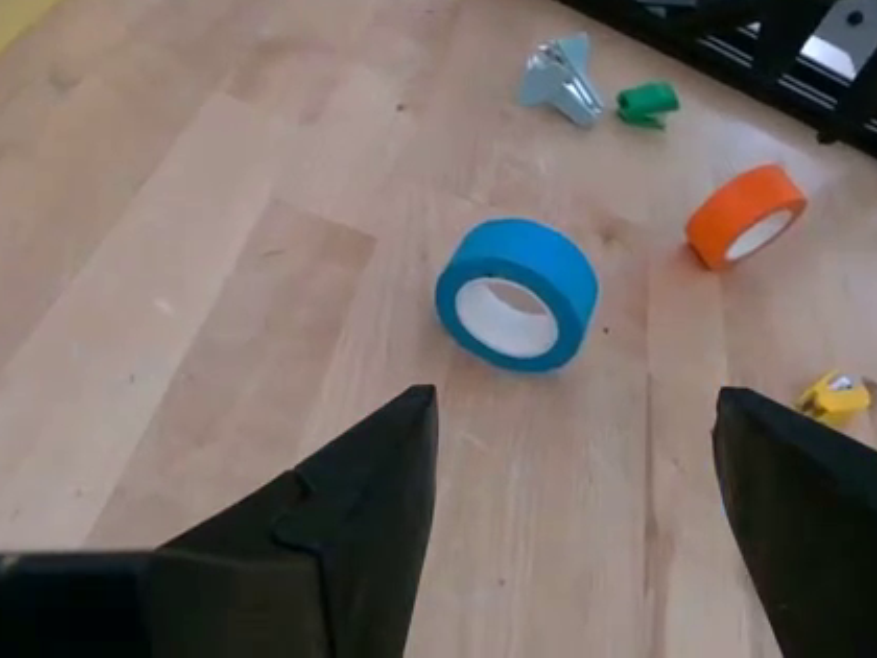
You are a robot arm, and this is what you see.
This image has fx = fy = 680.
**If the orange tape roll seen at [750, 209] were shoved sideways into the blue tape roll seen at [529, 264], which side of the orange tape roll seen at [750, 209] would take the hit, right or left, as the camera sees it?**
left

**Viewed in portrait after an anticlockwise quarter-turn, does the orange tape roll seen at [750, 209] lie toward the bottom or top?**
top

